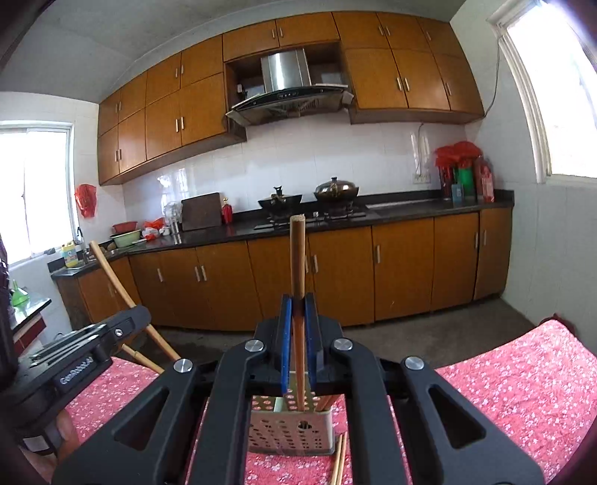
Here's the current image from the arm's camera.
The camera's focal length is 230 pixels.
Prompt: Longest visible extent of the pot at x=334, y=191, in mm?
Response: 292

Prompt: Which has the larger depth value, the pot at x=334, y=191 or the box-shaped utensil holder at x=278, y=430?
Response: pot

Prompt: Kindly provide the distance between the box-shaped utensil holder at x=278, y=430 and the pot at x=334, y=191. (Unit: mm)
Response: 1405

